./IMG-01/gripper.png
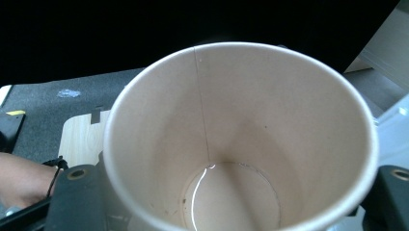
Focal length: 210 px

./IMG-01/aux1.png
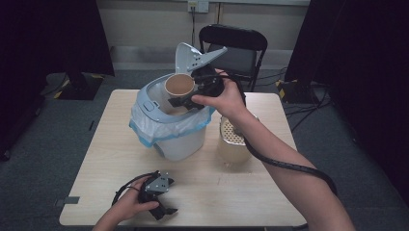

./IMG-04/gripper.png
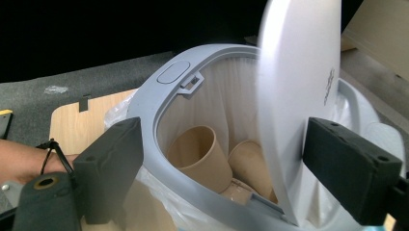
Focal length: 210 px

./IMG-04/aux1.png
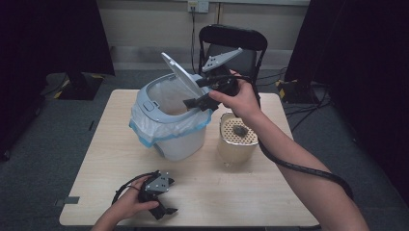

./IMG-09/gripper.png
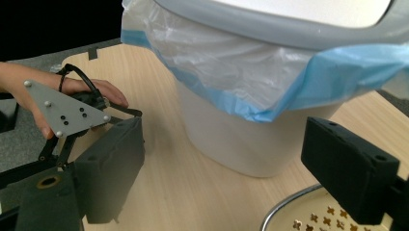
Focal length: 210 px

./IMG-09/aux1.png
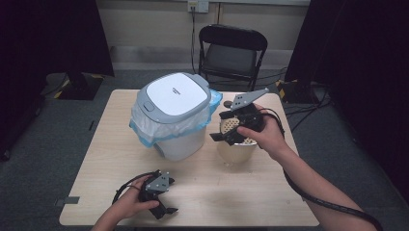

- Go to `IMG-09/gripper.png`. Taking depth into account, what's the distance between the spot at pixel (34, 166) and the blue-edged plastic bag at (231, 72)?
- Looks like 0.56 metres.
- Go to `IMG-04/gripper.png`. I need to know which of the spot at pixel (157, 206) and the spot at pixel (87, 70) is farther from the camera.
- The spot at pixel (87, 70) lies farther out.
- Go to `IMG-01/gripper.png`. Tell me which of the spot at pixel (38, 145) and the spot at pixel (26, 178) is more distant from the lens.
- It's the spot at pixel (38, 145).
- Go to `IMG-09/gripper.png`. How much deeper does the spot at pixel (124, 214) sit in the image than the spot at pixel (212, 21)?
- Close to 0.16 metres.
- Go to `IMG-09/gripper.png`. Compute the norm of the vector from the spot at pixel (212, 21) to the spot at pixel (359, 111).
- It's about 0.39 metres.
